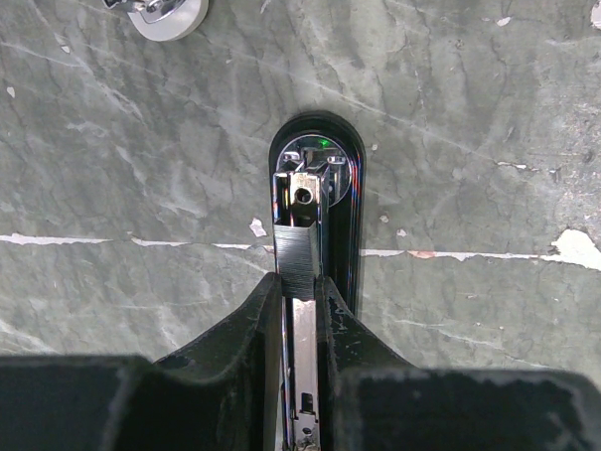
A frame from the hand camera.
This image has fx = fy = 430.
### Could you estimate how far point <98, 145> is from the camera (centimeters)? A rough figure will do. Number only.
19

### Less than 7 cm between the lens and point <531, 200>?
no

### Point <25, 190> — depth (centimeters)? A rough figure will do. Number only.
21

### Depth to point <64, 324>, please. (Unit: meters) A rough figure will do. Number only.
0.23

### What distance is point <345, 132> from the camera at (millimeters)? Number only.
155

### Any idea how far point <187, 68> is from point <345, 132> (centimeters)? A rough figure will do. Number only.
7

